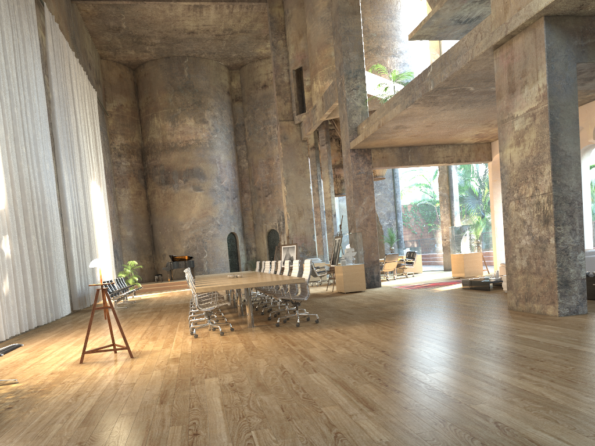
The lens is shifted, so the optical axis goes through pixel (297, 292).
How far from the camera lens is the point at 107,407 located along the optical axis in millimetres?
4185

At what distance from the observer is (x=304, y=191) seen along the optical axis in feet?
68.3

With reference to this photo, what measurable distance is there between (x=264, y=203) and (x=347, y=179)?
13899 mm

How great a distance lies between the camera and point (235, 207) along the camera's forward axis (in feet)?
90.9

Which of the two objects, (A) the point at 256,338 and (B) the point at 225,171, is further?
(B) the point at 225,171

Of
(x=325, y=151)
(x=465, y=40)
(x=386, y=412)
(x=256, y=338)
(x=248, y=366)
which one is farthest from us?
(x=325, y=151)

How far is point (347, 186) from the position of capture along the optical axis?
1451 centimetres

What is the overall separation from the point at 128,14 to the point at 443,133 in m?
15.3

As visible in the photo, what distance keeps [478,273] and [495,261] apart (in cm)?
72

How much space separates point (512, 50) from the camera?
7.12m

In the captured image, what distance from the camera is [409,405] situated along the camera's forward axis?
11.7 ft

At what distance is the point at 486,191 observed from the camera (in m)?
35.0

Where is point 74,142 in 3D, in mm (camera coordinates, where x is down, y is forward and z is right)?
(-4717, 16107, -7047)

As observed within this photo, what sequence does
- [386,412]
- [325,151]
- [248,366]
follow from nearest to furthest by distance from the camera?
[386,412] < [248,366] < [325,151]

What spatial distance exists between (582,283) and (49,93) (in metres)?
14.3

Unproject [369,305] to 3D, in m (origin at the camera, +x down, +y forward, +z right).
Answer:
(0.26, 10.08, 1.43)

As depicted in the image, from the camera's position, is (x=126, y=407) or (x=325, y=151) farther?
(x=325, y=151)

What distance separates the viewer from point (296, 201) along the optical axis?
20768mm

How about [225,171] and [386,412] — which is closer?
[386,412]

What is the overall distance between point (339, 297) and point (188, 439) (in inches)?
362

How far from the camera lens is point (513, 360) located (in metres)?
4.58

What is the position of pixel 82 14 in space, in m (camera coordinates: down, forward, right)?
(-11.27, 20.76, -8.75)

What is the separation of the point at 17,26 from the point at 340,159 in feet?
45.5
